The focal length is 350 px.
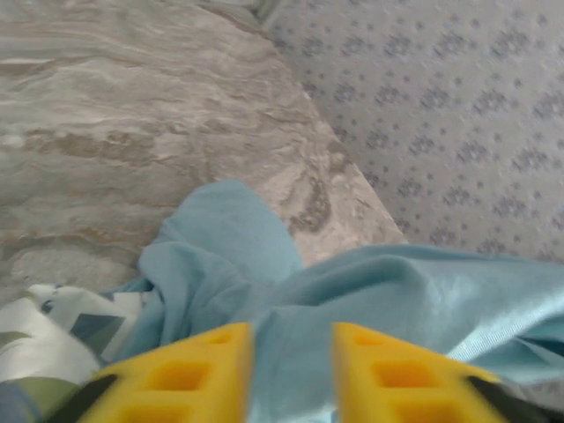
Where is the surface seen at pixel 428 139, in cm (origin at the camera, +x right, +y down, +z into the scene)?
(26.3, -13.3, 63.5)

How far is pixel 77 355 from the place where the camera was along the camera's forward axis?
0.191 meters

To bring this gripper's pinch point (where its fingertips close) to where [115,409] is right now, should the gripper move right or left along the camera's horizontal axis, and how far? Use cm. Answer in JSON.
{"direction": "left", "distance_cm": 2.9}

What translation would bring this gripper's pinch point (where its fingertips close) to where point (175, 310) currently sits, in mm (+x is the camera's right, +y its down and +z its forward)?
(-90, 45, 185)

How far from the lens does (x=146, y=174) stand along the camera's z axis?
364 millimetres

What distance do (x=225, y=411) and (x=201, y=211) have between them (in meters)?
0.301

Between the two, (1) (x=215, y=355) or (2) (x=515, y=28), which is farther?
(2) (x=515, y=28)

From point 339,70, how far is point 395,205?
0.294 m

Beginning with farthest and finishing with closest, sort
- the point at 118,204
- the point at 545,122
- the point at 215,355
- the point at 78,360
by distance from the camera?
the point at 545,122, the point at 118,204, the point at 78,360, the point at 215,355

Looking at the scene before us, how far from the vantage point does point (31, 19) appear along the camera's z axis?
35.8 cm

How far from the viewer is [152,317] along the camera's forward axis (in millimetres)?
269

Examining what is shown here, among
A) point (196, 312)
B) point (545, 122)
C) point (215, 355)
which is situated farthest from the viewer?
point (545, 122)

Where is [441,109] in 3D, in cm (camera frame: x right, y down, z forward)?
(27.3, -18.1, 60.6)

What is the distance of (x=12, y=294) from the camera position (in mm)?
249

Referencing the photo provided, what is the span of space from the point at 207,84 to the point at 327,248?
0.290 m

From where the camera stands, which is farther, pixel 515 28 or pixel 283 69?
pixel 283 69

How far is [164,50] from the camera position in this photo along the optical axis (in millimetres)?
466

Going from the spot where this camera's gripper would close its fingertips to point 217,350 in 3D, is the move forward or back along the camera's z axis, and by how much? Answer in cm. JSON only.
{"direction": "back", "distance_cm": 1.9}

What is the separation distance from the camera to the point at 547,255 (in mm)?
589

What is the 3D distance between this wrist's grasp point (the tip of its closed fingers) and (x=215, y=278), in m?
0.227

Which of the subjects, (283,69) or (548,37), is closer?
(548,37)

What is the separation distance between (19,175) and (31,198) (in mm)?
22

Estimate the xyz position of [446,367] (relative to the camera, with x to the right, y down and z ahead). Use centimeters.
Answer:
(3.1, 3.0, 6.6)

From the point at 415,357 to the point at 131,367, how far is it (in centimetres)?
5.7

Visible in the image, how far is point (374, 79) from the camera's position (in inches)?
25.66

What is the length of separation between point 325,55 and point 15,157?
57.1 cm

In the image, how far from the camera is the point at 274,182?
1.596 feet
